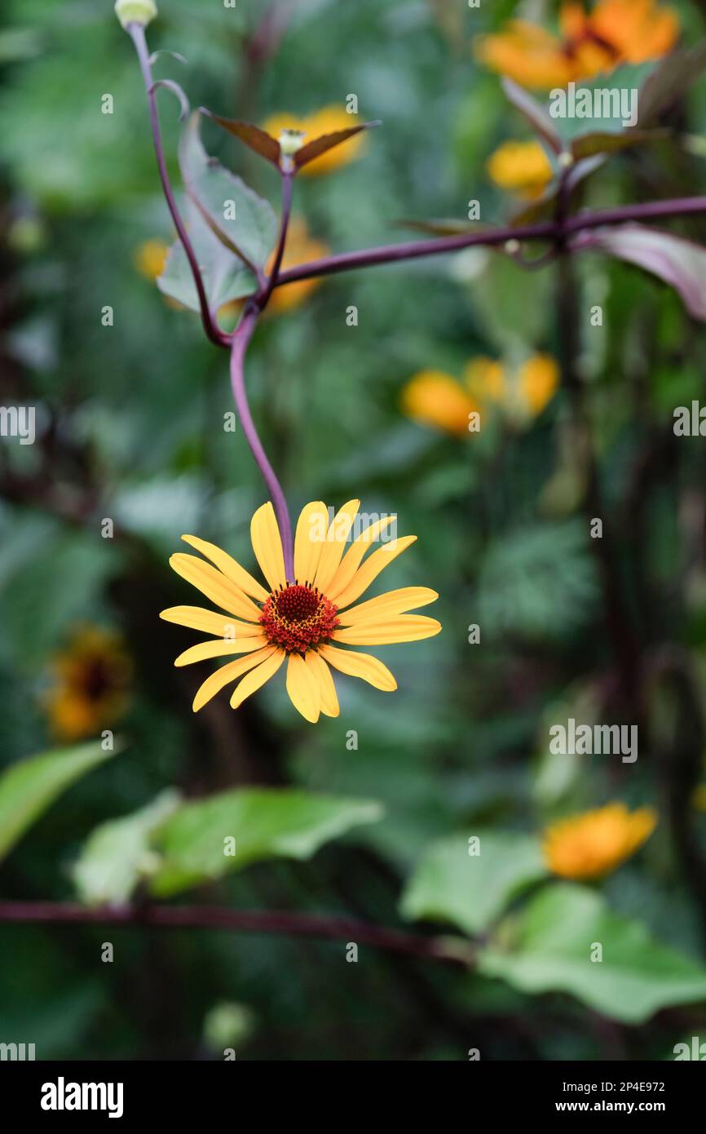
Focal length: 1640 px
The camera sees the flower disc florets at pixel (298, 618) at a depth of 37.2 cm.
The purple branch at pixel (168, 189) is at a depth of 41.3 cm.
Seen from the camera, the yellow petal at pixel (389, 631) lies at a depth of 36.7 cm.
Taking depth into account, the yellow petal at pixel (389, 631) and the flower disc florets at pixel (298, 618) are 2.1 cm apart.
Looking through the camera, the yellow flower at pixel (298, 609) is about 37.2 cm away.
